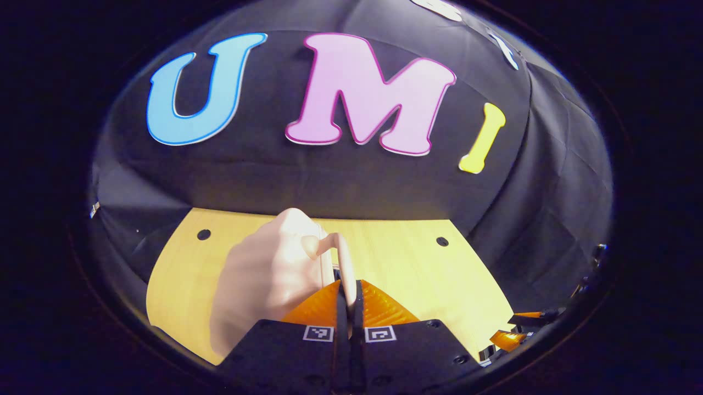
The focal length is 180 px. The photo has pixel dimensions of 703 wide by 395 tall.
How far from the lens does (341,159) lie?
41.8 centimetres

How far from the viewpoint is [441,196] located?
1.946 feet

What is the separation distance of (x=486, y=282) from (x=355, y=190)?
0.680m

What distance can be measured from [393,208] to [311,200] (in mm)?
284

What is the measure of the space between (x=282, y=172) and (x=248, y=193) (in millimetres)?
148

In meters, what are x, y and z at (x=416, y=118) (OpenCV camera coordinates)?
(0.153, -0.220, 0.353)

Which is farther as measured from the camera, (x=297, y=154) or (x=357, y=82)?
(x=297, y=154)

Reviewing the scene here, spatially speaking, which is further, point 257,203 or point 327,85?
point 257,203

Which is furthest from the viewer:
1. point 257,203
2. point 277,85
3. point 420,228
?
point 420,228

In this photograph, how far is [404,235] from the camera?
2.115 feet

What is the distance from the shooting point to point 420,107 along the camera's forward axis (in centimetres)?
33.3

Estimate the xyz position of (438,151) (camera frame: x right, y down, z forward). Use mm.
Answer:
(240, -155, 427)

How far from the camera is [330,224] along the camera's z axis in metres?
0.628

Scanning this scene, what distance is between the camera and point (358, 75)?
0.263 metres

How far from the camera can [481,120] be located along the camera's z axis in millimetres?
351

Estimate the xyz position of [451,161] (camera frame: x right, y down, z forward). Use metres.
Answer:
(0.309, -0.135, 0.464)

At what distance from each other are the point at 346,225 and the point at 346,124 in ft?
1.345

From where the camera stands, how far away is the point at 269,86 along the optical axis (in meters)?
0.243

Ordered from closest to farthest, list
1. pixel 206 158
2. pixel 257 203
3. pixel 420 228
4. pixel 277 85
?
pixel 277 85 < pixel 206 158 < pixel 257 203 < pixel 420 228

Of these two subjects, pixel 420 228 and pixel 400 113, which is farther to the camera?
pixel 420 228

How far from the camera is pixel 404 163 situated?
1.484ft

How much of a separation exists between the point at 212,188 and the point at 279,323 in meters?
0.544

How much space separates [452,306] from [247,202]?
769mm
